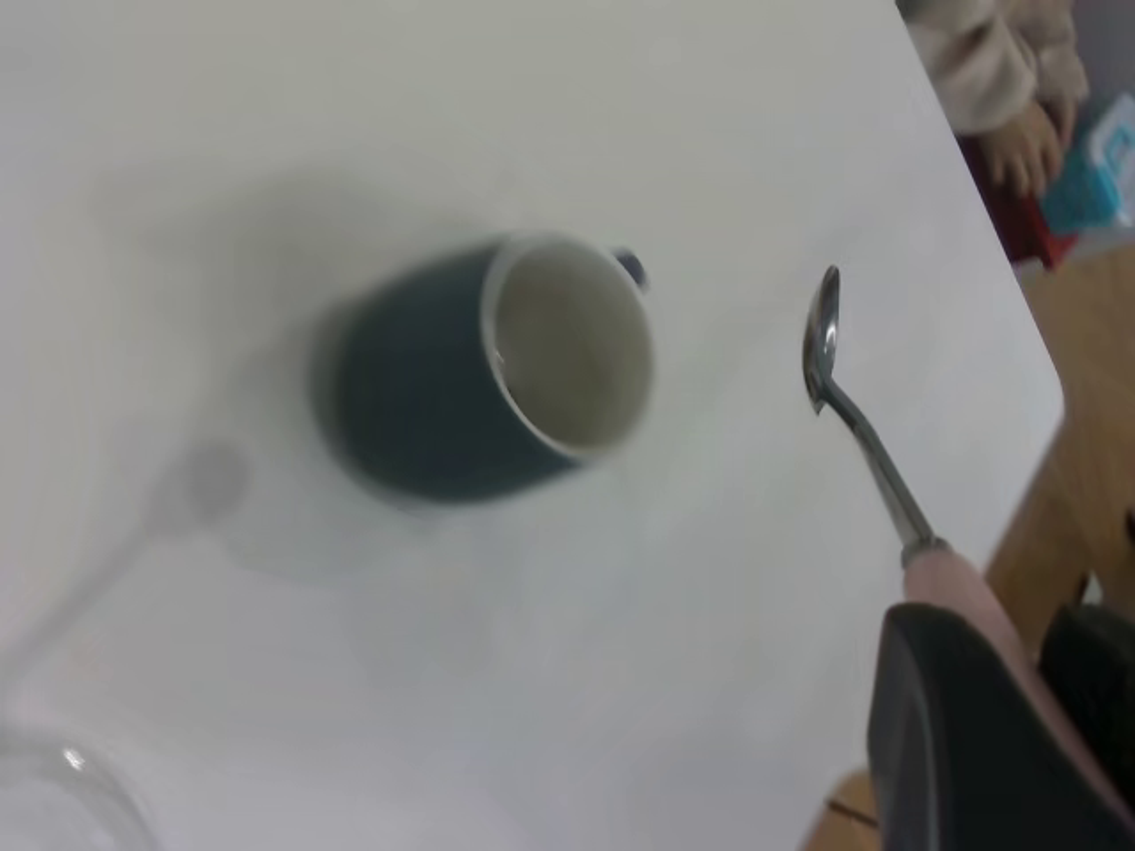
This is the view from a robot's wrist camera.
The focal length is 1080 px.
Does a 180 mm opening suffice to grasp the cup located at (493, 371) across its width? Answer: Yes.
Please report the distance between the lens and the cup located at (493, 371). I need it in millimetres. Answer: Close to 333 mm.
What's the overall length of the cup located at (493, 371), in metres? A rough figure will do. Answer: Somewhere around 0.12 m.
